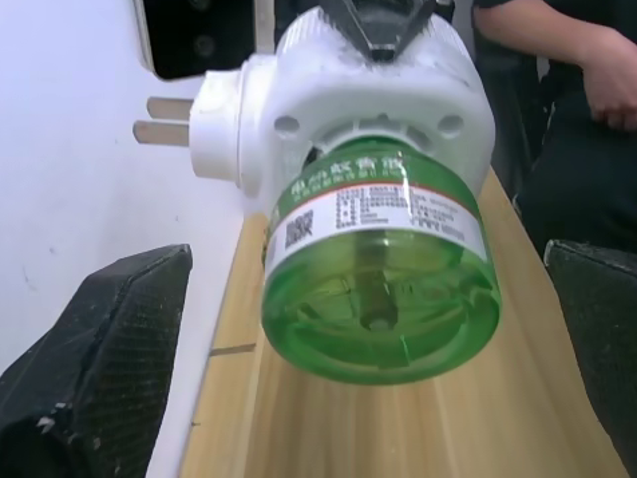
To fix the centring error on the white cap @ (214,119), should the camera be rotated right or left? Left.
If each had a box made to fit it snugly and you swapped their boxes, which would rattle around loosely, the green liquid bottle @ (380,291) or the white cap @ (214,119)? The white cap.
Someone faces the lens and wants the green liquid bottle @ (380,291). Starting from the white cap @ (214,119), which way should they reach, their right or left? Left.
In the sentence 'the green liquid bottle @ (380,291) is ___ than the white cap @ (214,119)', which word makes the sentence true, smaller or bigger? Bigger.
